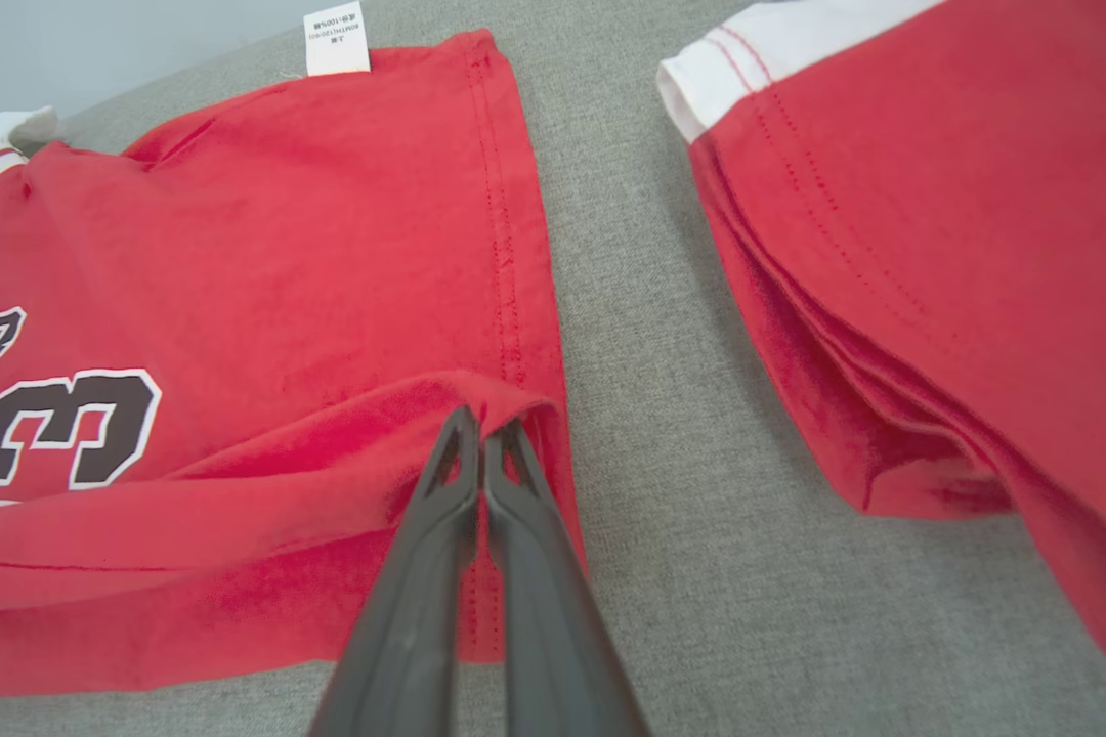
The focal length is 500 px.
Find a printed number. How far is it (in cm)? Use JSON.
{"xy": [115, 392], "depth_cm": 17.3}
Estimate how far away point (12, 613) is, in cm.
14.1
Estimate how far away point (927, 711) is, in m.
0.106
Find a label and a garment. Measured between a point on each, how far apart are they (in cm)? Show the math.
Label: at (333, 27), depth ≈ 20.5 cm
Garment: at (183, 326), depth ≈ 17.0 cm
Gap across the image ≈ 13.3 cm
Depth gap = 20.5 − 17.0 = 3.5 cm
Total distance = √(gap across the image² + depth gap²) = √(13.3² + 3.5²) = 13.8 cm
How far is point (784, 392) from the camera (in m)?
0.110
